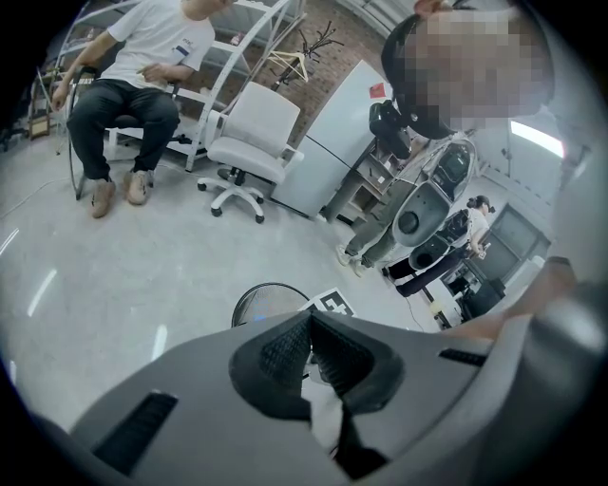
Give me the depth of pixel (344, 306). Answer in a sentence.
It's 21.7 cm away.
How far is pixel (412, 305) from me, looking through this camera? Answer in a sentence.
Its depth is about 149.8 cm.
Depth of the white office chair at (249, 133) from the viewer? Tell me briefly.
Somewhere near 85.0 cm.
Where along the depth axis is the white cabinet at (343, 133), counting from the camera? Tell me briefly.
About 101.4 cm from the camera.
